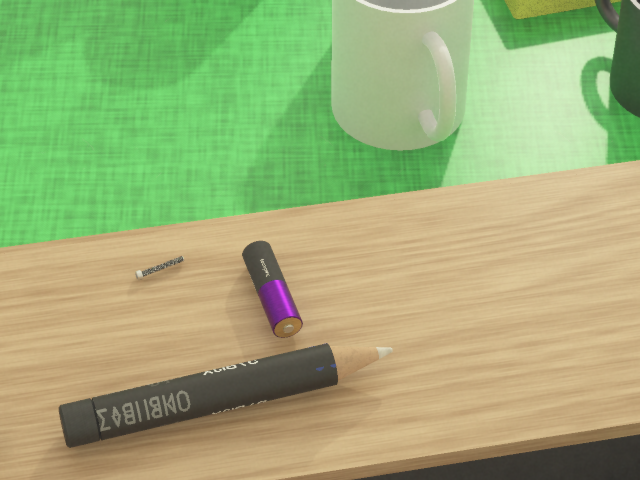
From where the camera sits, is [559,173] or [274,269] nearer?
[274,269]

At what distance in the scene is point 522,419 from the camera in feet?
2.587

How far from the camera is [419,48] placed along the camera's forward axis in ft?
3.552

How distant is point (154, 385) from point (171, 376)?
0.090ft

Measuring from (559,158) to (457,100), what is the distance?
0.074m

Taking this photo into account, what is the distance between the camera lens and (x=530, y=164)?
3.720ft

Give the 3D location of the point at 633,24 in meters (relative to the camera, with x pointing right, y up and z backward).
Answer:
(0.195, 0.134, -1.123)

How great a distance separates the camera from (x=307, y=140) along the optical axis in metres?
1.149

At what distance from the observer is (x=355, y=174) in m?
1.127

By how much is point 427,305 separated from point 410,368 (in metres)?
0.039

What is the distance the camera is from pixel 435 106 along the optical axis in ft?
3.683

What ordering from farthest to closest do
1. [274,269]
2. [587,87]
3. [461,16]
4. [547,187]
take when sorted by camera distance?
[587,87] → [461,16] → [547,187] → [274,269]

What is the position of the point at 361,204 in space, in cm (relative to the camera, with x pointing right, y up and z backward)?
(2.0, 1.7, -88.0)

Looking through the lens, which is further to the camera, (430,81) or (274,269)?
(430,81)

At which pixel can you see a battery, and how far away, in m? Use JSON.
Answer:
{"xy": [272, 289], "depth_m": 0.822}

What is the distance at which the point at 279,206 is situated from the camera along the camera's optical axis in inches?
43.62

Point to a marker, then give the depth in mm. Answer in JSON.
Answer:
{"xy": [211, 392], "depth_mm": 777}

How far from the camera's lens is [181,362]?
81.1 cm

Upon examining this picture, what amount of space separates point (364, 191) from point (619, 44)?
192 mm
